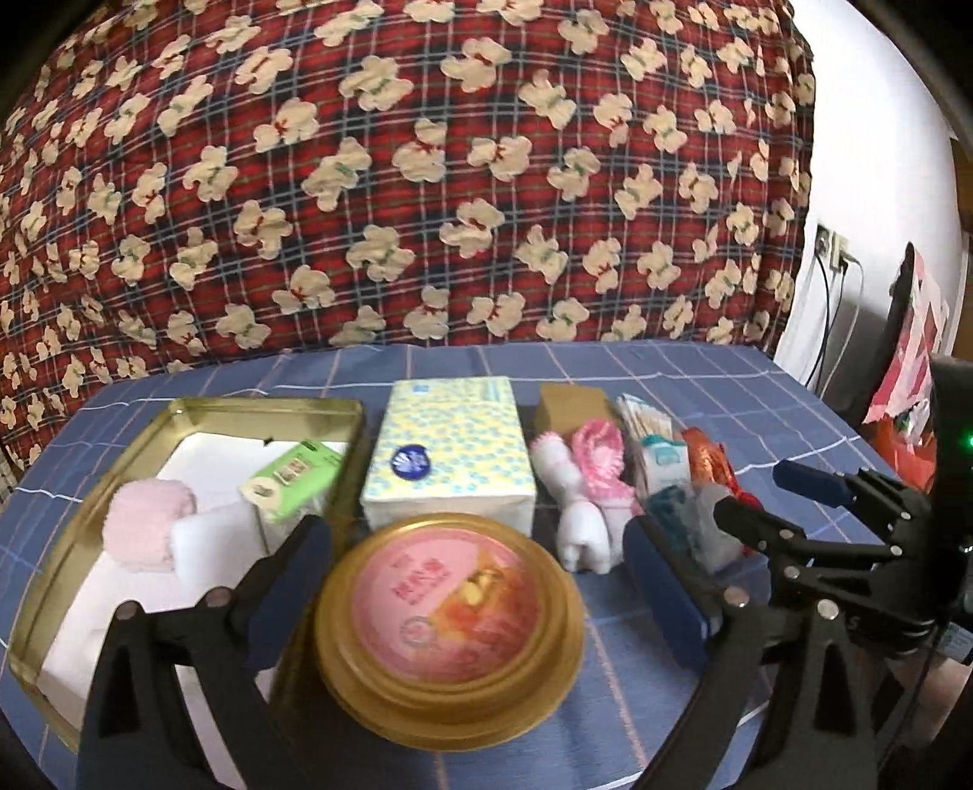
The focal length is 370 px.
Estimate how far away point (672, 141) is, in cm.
35.7
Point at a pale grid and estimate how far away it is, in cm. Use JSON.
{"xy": [700, 389], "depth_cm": 40.7}
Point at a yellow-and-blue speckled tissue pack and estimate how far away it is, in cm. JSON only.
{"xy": [450, 450], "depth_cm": 21.1}
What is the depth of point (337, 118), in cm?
27.8
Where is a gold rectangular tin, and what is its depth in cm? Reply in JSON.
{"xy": [183, 408], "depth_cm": 25.5}
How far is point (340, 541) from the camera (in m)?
0.183
